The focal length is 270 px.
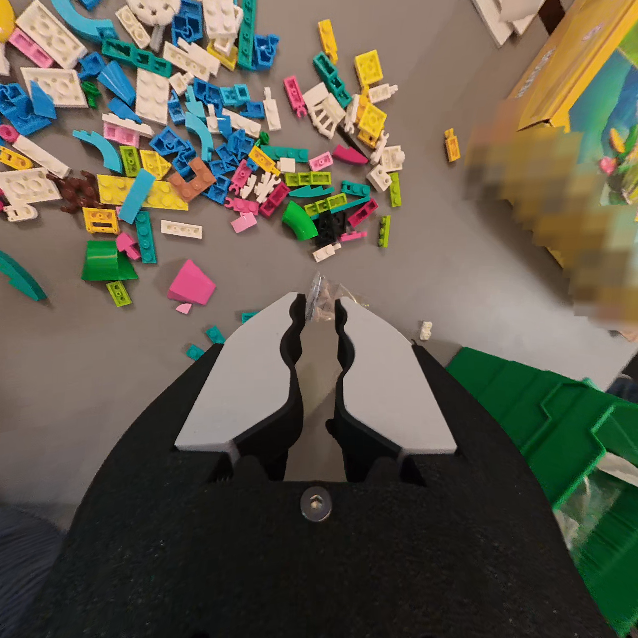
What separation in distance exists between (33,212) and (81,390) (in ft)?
0.381

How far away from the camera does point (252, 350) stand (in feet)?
0.297

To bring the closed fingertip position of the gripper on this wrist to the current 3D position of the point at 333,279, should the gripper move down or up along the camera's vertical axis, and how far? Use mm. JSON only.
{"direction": "up", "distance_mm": 21}

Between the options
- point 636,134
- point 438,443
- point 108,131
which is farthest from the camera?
point 636,134

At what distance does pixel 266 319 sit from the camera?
106 mm

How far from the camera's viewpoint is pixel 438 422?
68 mm

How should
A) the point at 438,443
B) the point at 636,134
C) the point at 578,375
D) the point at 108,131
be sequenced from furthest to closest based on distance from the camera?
the point at 578,375 → the point at 636,134 → the point at 108,131 → the point at 438,443

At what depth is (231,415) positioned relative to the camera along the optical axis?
69mm

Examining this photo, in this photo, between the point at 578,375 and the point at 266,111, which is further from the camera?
the point at 578,375

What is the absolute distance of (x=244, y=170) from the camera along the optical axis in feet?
0.580

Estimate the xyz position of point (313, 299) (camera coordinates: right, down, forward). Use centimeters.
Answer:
(-0.4, -1.5, 20.9)

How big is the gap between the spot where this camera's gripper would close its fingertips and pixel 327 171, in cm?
11.0

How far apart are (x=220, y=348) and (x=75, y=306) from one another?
0.151m

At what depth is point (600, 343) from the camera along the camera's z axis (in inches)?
12.80

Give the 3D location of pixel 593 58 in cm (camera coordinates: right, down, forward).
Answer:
(16.5, -15.7, 16.1)

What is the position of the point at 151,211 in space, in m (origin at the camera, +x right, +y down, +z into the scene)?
(-0.108, -0.069, 0.172)

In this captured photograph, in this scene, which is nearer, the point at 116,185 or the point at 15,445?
the point at 116,185

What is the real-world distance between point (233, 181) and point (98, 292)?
114 mm

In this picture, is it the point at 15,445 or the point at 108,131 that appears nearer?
the point at 108,131

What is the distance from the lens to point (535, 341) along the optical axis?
295 millimetres

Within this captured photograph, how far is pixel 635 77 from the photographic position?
0.171m

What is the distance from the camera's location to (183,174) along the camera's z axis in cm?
16.6

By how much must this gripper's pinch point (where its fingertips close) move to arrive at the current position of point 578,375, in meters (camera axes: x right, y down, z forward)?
(0.319, 0.080, 0.186)

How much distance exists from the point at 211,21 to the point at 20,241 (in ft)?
0.547

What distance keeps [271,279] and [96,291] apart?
0.373 feet

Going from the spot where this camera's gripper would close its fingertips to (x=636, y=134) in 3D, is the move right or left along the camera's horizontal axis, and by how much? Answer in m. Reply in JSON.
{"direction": "right", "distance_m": 0.215}

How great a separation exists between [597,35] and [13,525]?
0.498m
